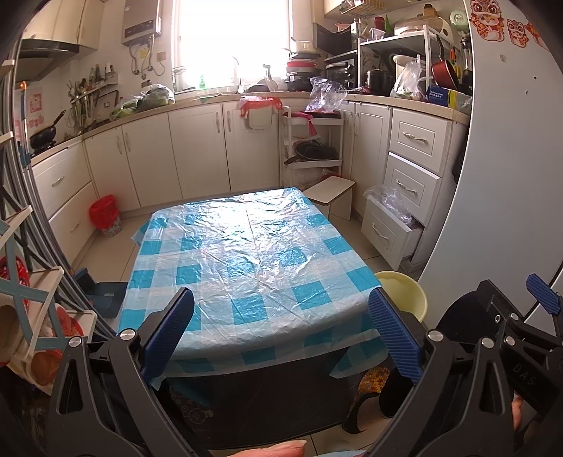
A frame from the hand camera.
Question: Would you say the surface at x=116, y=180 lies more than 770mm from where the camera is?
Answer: Yes

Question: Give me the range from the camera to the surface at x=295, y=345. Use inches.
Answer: 13.2in

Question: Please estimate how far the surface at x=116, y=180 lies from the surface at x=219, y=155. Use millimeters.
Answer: 828mm

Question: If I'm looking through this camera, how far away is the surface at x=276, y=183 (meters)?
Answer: 1.584m

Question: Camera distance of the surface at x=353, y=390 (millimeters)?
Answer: 521mm

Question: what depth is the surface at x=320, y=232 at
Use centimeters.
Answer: 51.9cm

